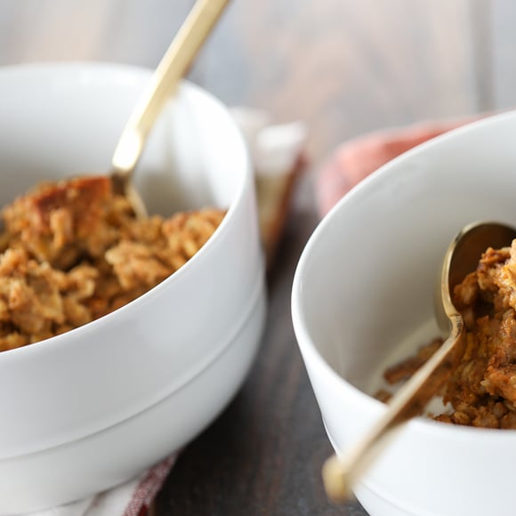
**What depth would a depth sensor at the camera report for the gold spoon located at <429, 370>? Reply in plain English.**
Along the camera's viewing axis, the gold spoon located at <429, 370> is 0.398 metres out.

